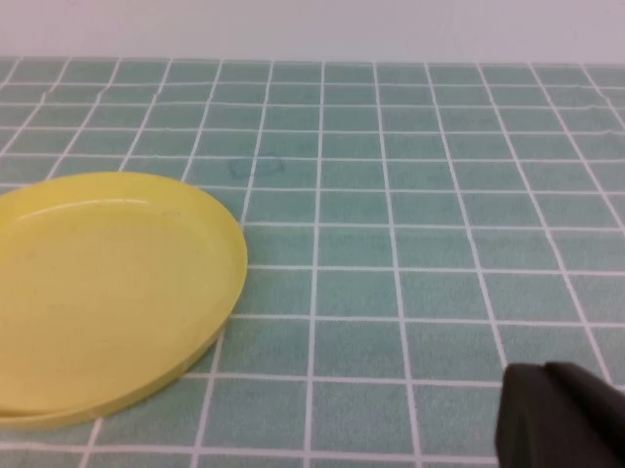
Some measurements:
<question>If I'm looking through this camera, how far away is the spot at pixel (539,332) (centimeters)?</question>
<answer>Depth: 32 cm.</answer>
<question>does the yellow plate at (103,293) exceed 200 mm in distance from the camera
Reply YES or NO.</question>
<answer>YES.</answer>
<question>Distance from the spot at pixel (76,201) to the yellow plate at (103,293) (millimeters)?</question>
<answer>93 mm</answer>
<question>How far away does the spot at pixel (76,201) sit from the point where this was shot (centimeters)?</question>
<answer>Close to 40 cm.</answer>
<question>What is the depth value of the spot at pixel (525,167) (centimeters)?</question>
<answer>44 cm or so.</answer>
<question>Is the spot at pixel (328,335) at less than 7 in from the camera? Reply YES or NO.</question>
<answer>NO.</answer>
